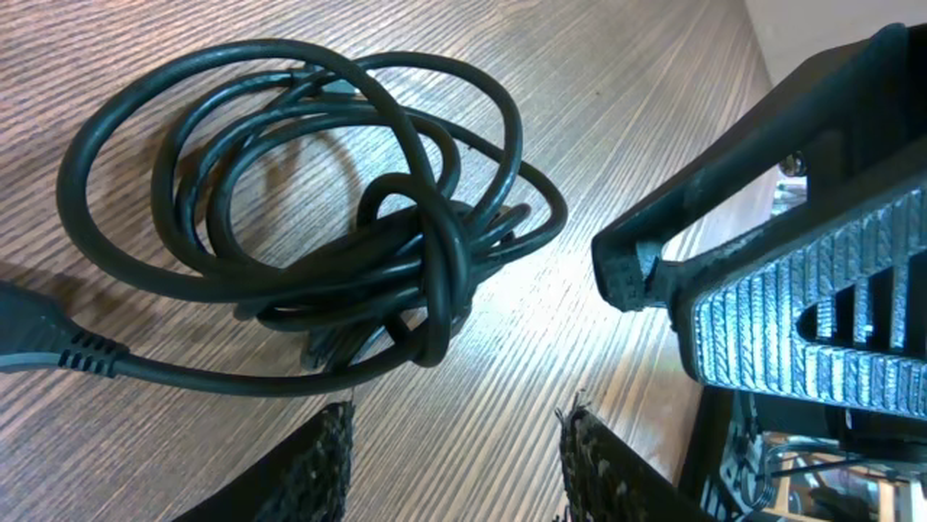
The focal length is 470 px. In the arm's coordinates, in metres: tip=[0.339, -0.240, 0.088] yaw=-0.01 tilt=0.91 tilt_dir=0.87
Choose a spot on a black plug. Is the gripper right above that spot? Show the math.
Black plug: at (44, 341)
Going straight down, the gripper lands at: (282, 394)
Error right in the image ≈ -0.069 m
Error up in the image ≈ 0.016 m
Image right, in the arm's axes = (cos(yaw), sin(yaw)) = (cos(-0.01), sin(-0.01)) = (1.000, -0.010)
Image up, in the arm's axes = (-sin(yaw), cos(yaw)) = (0.010, 1.000)
Move = error right · image right + error up · image up = -0.069 · (1.000, -0.010) + 0.016 · (0.010, 1.000) = (-0.069, 0.017) m
Goal = tip + move = (0.339, -0.240) + (-0.069, 0.017) = (0.270, -0.223) m
Distance to move = √((-0.069)² + 0.017²) = 0.071 m
Lined up (within 0.02 m)? 0.071 ≥ 0.02, so no
